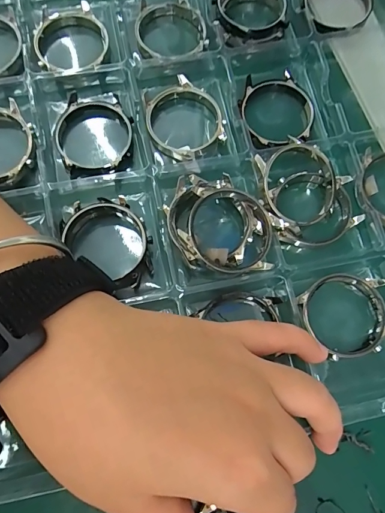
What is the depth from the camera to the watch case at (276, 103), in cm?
21.9
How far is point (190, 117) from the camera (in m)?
0.210
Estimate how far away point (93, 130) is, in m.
0.207
